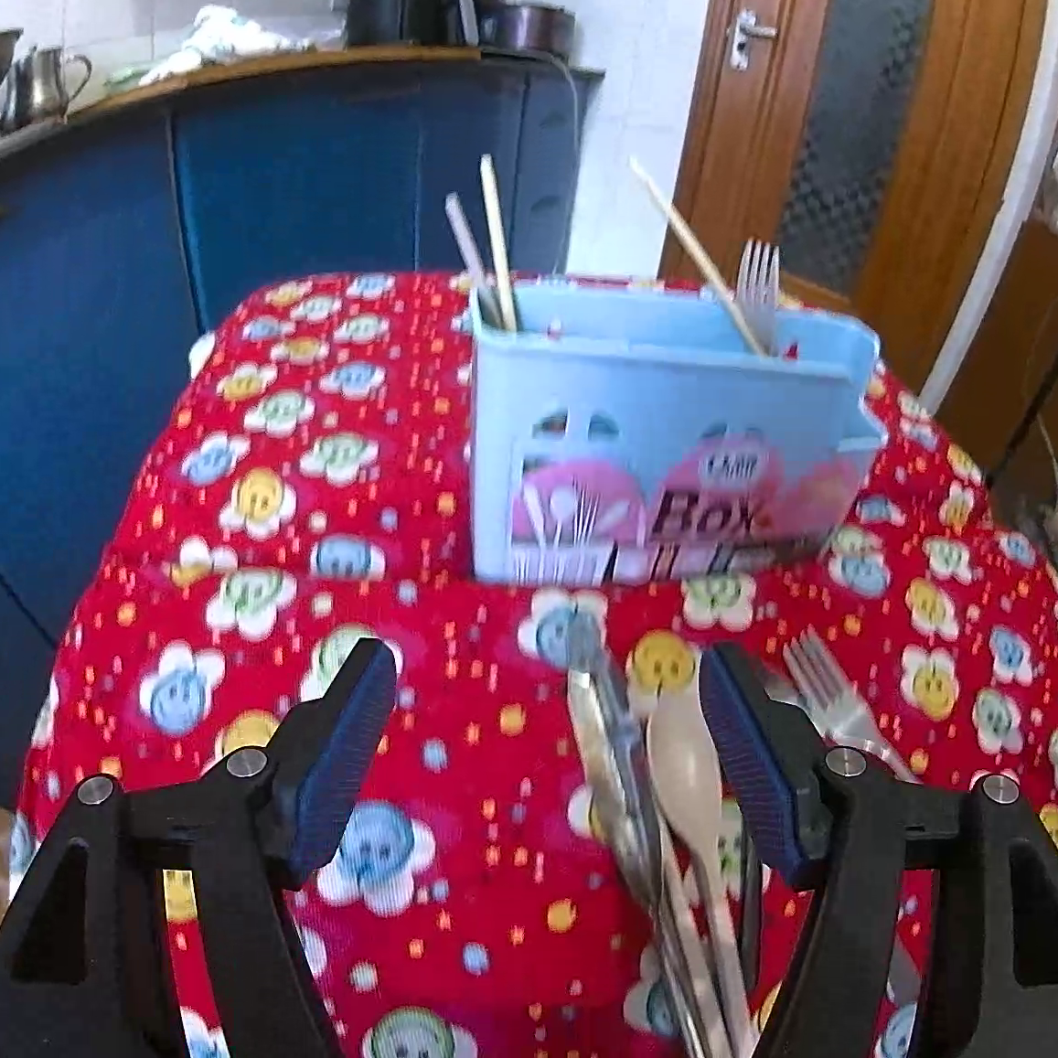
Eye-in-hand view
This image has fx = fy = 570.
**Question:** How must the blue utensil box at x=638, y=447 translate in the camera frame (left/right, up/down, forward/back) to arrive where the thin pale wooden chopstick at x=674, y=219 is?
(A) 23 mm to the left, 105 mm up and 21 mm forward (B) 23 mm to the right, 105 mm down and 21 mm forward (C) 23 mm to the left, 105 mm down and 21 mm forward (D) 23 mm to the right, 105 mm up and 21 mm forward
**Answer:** (D)

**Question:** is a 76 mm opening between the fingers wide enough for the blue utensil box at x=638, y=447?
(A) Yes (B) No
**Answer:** (B)

